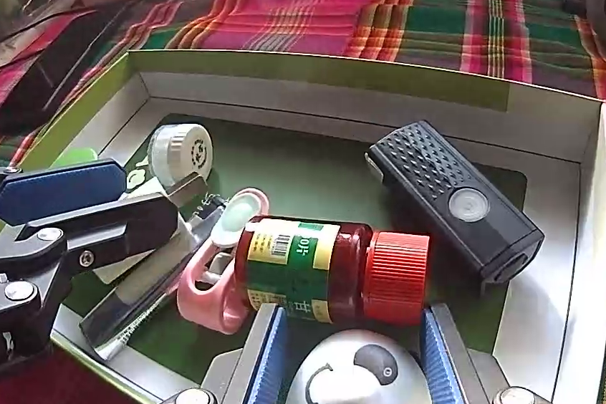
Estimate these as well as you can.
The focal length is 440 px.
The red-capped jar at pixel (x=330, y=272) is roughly 1.1in across.
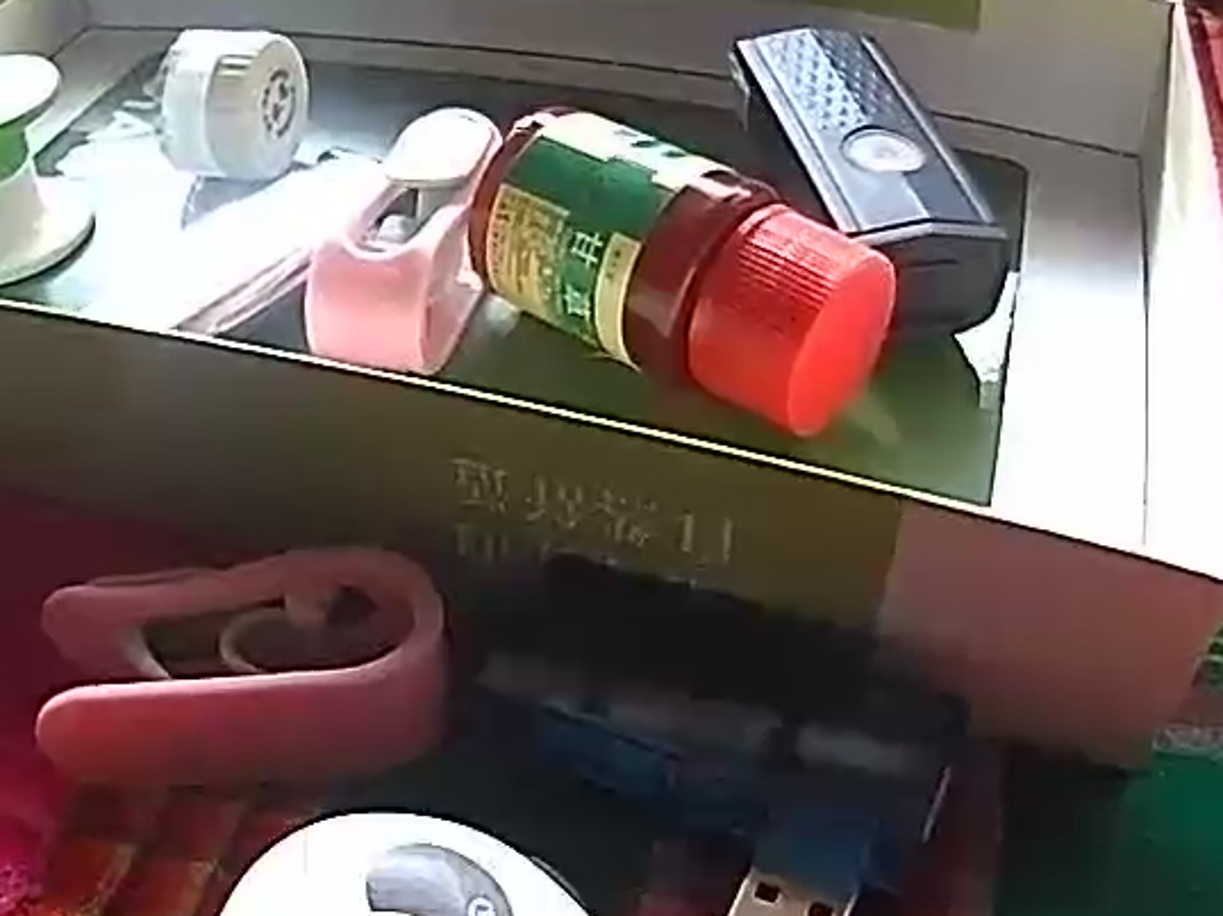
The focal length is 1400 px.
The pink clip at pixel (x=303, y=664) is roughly 1.0in across.
